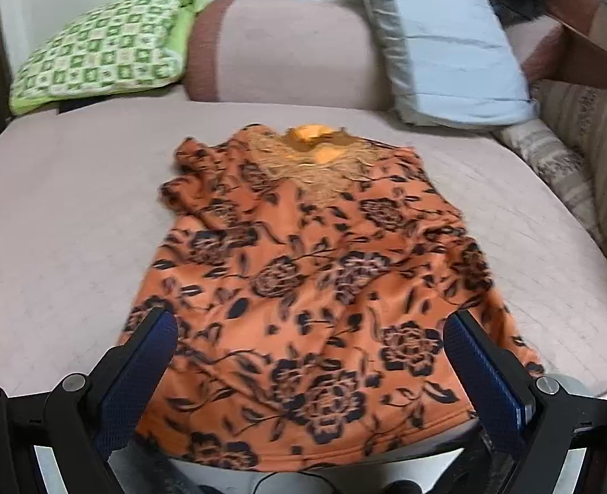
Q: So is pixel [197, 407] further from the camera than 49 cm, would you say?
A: No
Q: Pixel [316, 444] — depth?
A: It's roughly 28.4 cm from the lens.
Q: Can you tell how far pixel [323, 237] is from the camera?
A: It's about 45.8 cm away.
